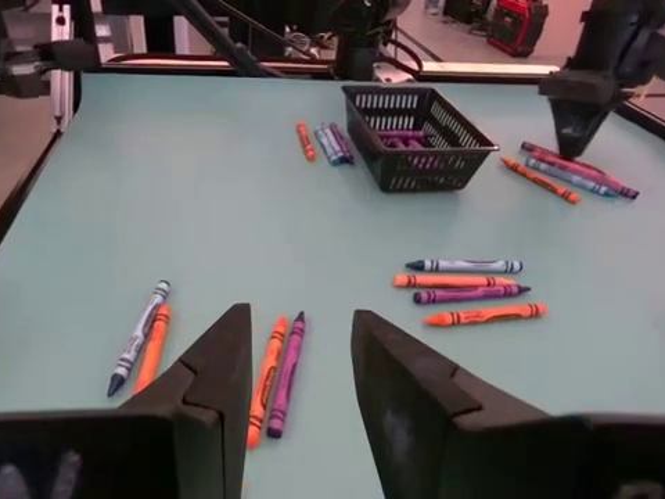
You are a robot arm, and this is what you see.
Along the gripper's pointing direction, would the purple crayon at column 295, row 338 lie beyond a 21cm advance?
No
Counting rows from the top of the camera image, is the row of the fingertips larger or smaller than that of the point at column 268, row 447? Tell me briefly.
The row number is smaller for the fingertips.
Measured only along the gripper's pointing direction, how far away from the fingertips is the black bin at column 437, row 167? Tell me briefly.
Around 31.4cm forward.
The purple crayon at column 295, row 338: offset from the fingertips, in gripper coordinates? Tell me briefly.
It's 0.7cm right, 9.3cm down and 14.8cm forward.
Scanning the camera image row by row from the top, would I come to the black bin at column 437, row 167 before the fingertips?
Yes.
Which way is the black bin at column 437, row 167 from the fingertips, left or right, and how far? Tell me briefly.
About 14.3cm right, I think.
